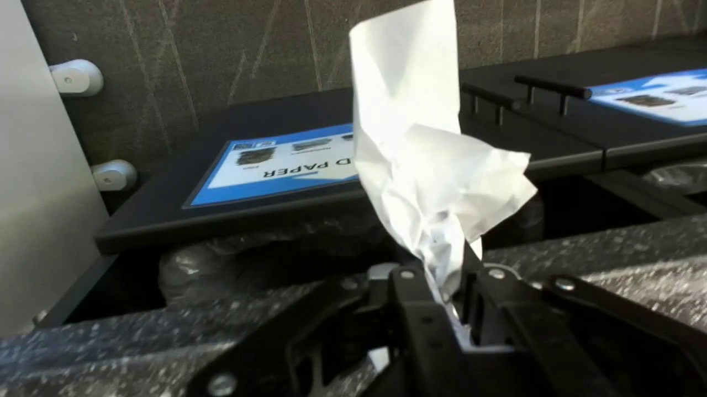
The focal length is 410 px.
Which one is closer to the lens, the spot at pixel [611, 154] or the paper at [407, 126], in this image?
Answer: Pretty sure it's the paper at [407, 126].
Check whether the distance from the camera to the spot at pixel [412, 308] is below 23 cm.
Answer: yes
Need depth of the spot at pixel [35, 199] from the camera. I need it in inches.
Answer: 31.3 in from the camera.
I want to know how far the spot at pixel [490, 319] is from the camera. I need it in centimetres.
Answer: Looks like 12.1 cm.
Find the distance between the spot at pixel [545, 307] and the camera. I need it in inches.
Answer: I'd say 4.1 in.
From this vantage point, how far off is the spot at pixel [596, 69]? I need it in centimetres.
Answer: Approximately 73.2 cm.
